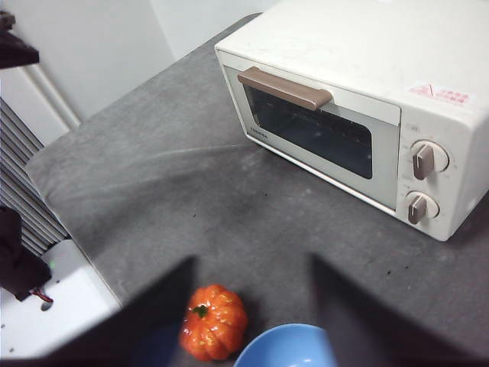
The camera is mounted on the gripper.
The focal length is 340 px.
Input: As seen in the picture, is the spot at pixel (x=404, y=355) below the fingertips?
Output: Yes.
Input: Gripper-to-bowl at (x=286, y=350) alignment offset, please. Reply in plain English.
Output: Shift it 37 mm right and 224 mm down.
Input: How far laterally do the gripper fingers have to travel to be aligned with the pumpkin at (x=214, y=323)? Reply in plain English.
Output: My estimate is 40 mm left.
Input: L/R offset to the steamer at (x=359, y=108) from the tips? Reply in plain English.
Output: Maybe 112 mm right.
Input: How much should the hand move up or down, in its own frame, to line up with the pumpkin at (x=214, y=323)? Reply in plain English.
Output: You'd move 207 mm down.
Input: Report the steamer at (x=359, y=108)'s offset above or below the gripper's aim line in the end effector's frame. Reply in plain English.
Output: 15 mm up in the tool frame.
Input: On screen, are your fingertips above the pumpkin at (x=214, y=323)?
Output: Yes.
